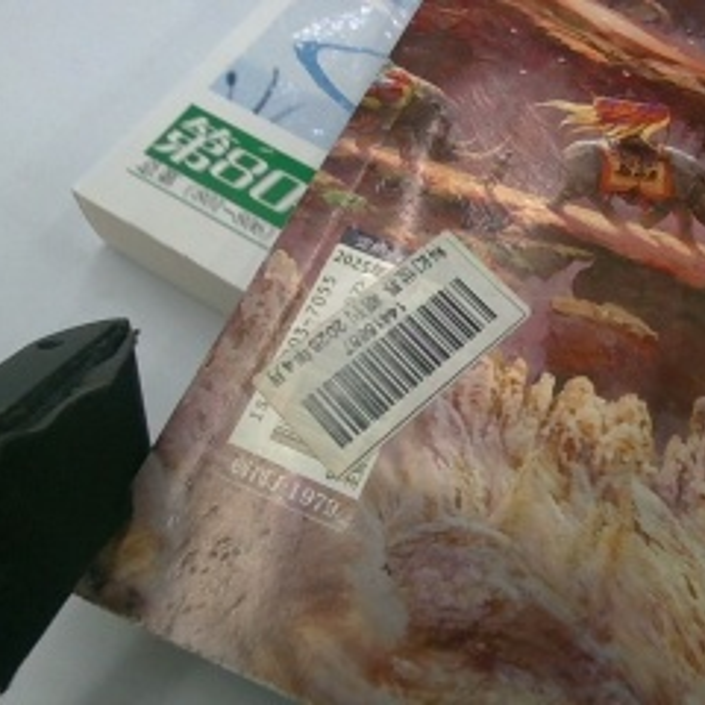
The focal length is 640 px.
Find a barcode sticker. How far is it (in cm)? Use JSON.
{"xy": [392, 353], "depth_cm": 8.9}
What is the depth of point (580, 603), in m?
0.078
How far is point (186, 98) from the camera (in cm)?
12.1
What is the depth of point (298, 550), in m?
0.078
